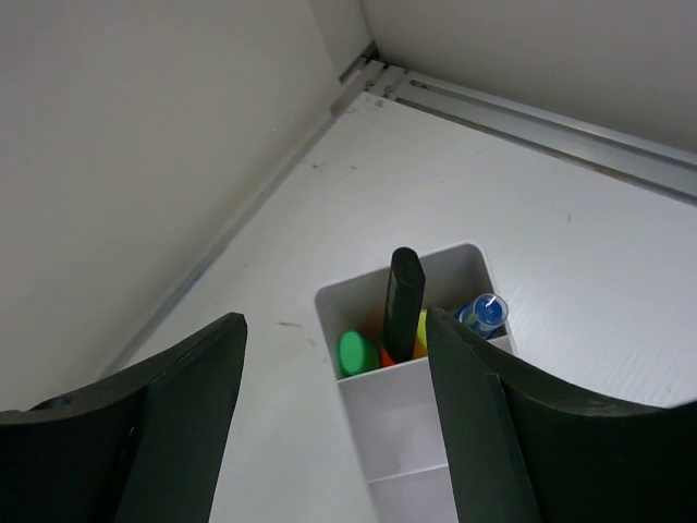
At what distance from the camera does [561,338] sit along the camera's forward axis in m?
0.316

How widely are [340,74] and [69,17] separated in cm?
29.0

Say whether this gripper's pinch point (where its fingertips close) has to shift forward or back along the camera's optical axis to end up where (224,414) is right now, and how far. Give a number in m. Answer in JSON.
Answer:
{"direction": "back", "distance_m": 0.025}

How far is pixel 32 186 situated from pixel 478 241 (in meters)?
0.349

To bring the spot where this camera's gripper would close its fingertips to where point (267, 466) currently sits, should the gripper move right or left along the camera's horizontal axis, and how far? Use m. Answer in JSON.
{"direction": "left", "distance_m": 0.061}

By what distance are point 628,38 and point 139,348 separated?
20.22 inches

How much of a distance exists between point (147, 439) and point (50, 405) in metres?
0.017

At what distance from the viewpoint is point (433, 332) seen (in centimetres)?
14.0

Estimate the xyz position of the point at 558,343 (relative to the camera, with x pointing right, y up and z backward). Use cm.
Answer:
(15.3, -5.8, -31.5)

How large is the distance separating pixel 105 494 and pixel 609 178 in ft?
1.332

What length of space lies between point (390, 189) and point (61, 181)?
10.95 inches

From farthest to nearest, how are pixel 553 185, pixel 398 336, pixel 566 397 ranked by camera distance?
1. pixel 553 185
2. pixel 398 336
3. pixel 566 397

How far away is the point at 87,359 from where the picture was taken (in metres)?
0.412

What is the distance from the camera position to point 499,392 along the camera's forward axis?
0.259 feet

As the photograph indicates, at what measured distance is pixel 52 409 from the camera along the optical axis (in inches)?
2.74

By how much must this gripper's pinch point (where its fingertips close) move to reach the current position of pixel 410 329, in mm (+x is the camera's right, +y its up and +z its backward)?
(35, -14, -69)

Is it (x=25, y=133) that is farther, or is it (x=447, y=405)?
(x=25, y=133)

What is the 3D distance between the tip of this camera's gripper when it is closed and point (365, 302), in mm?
98

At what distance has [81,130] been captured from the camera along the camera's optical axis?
12.40 inches

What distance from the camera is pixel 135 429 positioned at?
0.074 metres

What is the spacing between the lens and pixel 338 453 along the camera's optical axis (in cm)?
32.7

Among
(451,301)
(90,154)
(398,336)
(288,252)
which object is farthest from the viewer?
(288,252)

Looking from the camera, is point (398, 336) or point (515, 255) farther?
point (515, 255)

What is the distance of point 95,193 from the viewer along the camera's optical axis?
13.58 inches

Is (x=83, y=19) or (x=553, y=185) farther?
(x=553, y=185)

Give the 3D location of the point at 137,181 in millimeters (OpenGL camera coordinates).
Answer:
(-183, 72, -368)

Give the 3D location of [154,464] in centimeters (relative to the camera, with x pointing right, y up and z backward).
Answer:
(-3.7, -3.8, -8.1)
